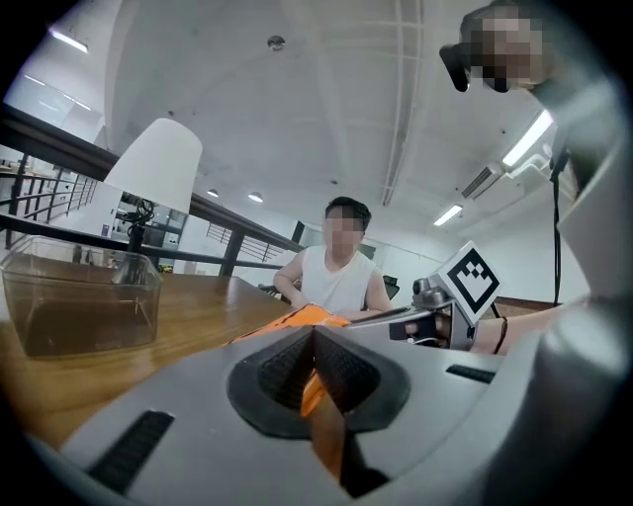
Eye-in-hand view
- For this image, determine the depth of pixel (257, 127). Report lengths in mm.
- Depth: 2647 millimeters.
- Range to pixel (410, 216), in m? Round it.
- Roughly 4.12 meters.
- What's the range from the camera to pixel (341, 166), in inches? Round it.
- The depth is 133 inches.
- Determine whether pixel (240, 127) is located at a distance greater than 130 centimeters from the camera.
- Yes
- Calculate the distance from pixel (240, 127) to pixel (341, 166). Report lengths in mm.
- It's about 2618 millimeters.
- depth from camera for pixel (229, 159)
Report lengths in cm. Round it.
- Close to 393 centimeters.
